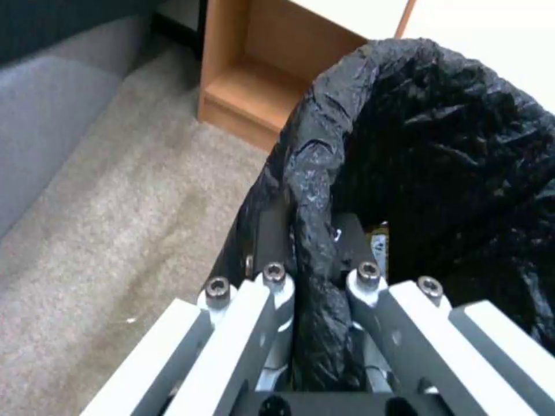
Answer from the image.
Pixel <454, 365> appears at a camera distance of 5.9 centimetres.
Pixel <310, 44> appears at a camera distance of 87.5 centimetres.
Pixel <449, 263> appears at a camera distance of 24.4 centimetres.
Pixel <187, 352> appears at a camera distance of 7.5 centimetres.
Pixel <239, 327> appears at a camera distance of 7.4 centimetres.
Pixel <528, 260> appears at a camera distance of 20.6 centimetres.
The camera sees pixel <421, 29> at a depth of 56.7 centimetres.
